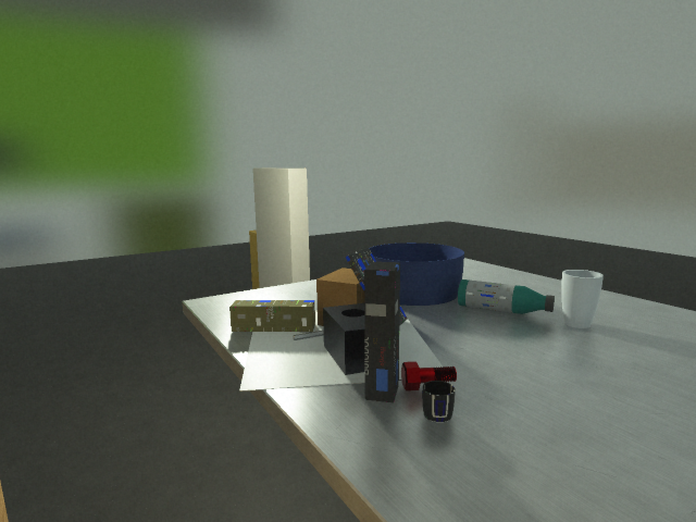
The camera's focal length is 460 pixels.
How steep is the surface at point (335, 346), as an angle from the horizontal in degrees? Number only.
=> 90
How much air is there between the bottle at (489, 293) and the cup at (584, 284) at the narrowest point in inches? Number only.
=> 0.6
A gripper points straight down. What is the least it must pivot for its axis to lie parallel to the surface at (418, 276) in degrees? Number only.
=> 2
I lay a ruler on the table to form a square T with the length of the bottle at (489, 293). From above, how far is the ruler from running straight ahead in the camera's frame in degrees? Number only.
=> 29
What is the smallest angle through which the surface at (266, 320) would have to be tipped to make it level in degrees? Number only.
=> 90
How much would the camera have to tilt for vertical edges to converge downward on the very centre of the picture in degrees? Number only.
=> 78
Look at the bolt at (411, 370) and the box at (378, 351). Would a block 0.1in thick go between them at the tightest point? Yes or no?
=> yes
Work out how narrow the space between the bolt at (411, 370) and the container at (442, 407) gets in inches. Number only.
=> 1.3
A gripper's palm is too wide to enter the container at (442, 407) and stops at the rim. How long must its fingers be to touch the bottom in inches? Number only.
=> 1.1
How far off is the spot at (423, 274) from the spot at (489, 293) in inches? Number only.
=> 5.1
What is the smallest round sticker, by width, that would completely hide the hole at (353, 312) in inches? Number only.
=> 1.5
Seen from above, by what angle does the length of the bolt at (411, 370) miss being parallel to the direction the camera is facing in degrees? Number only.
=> 86
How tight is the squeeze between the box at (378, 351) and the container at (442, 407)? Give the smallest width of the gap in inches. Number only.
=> 1.4
